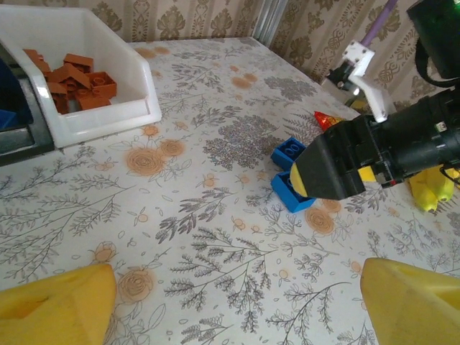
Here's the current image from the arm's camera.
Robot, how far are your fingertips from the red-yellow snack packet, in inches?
Around 17.6 inches, I'd say.
